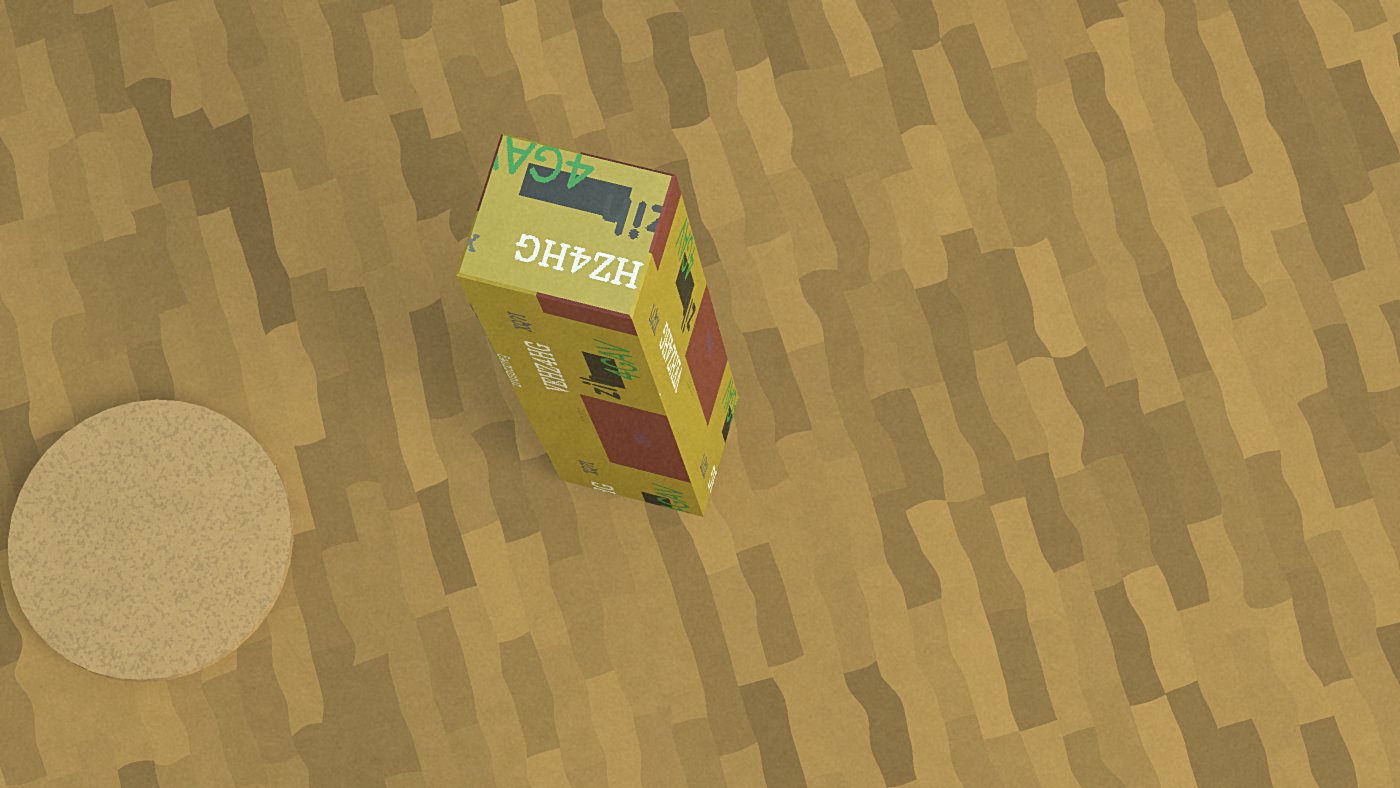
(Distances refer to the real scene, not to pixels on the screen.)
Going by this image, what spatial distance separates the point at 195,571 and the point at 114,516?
3.1 cm

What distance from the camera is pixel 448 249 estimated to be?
99.5cm

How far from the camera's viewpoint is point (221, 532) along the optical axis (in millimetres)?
972

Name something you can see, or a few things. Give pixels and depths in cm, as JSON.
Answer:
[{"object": "box", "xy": [602, 321], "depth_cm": 78.8}]

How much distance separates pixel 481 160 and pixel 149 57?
11.4cm

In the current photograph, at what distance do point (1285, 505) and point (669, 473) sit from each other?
0.602 feet

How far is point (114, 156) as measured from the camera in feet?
3.33

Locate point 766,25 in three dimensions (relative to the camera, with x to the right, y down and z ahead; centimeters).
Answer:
(2.1, -11.5, 100.7)

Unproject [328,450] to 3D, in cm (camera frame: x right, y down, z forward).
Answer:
(-11.3, 1.7, 98.0)

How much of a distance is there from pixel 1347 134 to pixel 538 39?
0.827ft

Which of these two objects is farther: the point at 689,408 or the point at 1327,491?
the point at 1327,491

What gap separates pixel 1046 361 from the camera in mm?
968

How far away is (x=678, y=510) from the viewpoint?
0.96 metres

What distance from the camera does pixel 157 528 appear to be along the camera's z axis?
97.4 cm

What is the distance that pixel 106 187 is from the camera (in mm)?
1012

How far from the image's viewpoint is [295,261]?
39.33 inches
